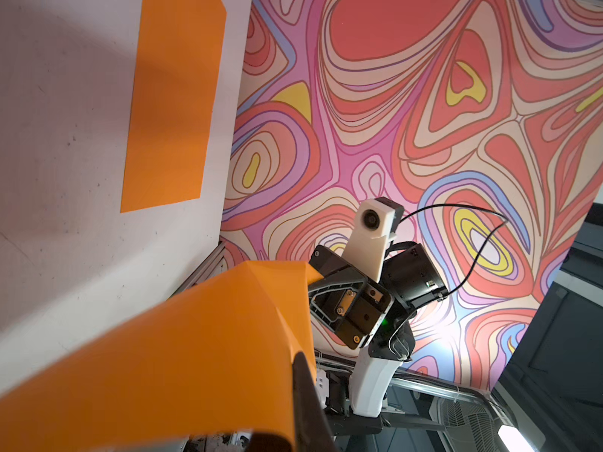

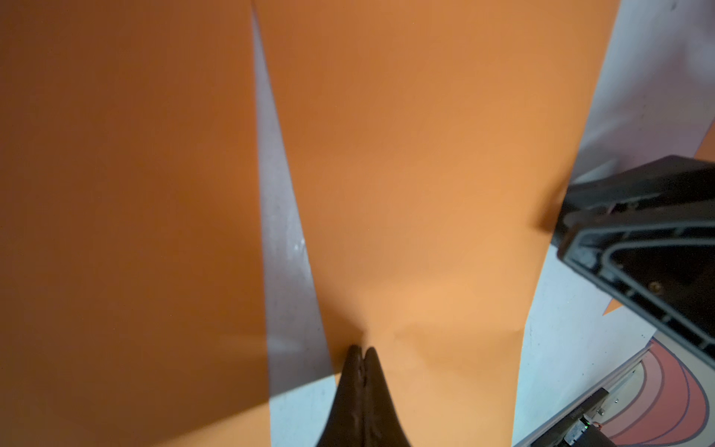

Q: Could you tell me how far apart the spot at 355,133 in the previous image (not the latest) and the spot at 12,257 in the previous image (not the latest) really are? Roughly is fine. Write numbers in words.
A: Sixty-four centimetres.
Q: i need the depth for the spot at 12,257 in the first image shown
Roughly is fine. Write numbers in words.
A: Sixteen centimetres.
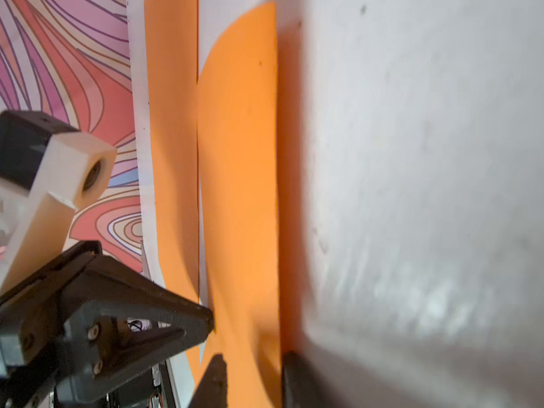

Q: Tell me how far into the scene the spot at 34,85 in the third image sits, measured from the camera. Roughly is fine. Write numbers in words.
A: Fifty-one centimetres.
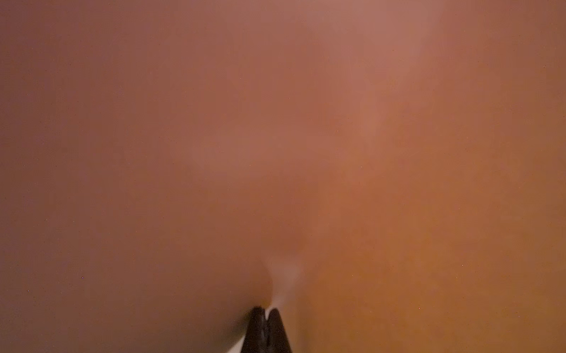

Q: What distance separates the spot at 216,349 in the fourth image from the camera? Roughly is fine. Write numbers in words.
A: Nine centimetres.
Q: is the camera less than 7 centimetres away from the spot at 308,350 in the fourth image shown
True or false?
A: False.
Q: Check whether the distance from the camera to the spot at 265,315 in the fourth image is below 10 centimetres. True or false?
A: True.
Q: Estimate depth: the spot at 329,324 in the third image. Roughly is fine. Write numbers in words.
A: Eight centimetres.
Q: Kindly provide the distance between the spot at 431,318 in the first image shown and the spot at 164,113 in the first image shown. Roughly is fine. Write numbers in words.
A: Eighty-two centimetres.
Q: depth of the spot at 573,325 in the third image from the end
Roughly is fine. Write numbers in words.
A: Twenty centimetres.
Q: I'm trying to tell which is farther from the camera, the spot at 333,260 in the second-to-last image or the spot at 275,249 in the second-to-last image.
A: The spot at 275,249 in the second-to-last image.
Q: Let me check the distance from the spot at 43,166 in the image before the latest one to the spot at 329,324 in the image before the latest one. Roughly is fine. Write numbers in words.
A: Fifteen centimetres.
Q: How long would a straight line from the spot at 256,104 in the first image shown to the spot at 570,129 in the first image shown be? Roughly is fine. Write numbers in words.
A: Seventy-seven centimetres.
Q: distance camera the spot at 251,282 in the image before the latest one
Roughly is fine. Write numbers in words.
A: Eleven centimetres.
